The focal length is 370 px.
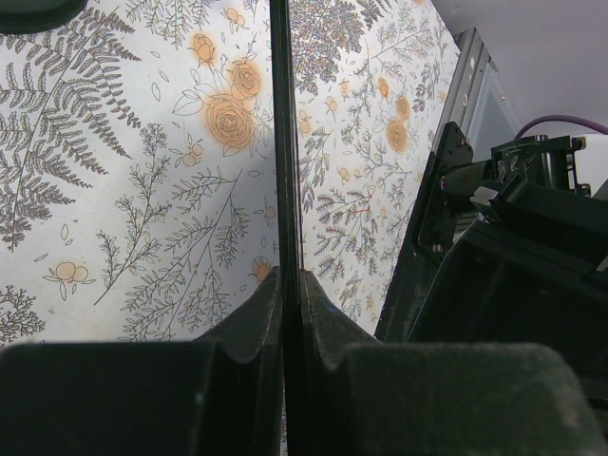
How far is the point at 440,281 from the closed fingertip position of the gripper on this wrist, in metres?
0.061

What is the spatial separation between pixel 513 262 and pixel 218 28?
0.870ft

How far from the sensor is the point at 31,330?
0.196 meters

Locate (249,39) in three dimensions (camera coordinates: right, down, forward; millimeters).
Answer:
(-38, -157, 302)

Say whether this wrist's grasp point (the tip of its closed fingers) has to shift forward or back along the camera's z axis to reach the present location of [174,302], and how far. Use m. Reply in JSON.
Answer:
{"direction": "forward", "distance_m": 0.098}

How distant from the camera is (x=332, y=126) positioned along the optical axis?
358 mm

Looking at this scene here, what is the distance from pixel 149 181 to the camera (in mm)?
243

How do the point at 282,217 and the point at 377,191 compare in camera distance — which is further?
the point at 377,191

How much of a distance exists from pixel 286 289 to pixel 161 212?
16.7 centimetres

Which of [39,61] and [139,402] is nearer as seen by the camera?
[139,402]

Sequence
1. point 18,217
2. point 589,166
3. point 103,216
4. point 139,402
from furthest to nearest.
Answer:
1. point 589,166
2. point 103,216
3. point 18,217
4. point 139,402

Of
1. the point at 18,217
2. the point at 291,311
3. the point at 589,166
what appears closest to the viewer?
the point at 291,311

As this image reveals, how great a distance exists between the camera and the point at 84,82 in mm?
222

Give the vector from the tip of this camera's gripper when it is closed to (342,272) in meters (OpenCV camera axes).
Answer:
(0.045, 0.020, 0.202)

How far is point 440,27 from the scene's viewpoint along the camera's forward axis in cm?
51.6

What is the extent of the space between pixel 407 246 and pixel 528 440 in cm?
40.9

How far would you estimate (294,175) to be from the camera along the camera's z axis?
0.109m

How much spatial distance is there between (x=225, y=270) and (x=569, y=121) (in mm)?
680

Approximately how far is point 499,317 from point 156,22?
27.1 cm

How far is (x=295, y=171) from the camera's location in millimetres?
111

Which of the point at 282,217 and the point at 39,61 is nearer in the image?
the point at 282,217

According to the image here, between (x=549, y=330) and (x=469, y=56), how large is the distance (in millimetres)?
563

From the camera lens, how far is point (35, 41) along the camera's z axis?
207 mm

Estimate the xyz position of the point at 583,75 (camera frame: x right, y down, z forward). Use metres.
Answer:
(0.448, -0.243, 0.574)

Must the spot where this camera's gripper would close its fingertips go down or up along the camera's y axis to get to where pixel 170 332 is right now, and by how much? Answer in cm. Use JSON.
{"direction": "down", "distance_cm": 4.8}

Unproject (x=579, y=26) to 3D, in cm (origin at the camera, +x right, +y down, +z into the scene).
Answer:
(40.0, -29.0, 52.0)

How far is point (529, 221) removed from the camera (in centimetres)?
13.2
